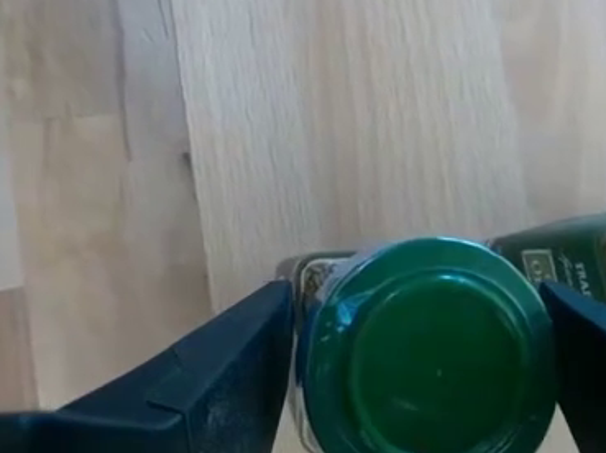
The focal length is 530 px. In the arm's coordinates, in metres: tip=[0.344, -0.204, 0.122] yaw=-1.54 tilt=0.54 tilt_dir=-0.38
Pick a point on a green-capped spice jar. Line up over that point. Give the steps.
Green-capped spice jar: pixel (427, 361)
Spot straight below the gripper: (419, 301)
Error right in the image ≈ -0.005 m
Error up in the image ≈ -0.010 m
Image right, in the arm's axes = (cos(yaw), sin(yaw)) = (cos(-1.54), sin(-1.54)) = (0.031, -1.000)
Image up, in the arm's axes = (-sin(yaw), cos(yaw)) = (1.000, 0.031)
Move = error right · image right + error up · image up = -0.005 · (0.031, -1.000) + (-0.010) · (1.000, 0.031) = (-0.010, 0.005) m
Goal = tip + move = (0.344, -0.204) + (-0.010, 0.005) = (0.334, -0.199) m
Length of the move = √((-0.010)² + 0.005²) = 0.011 m
Lined up to begin with (within 0.02 m)? 0.011 < 0.02, so yes
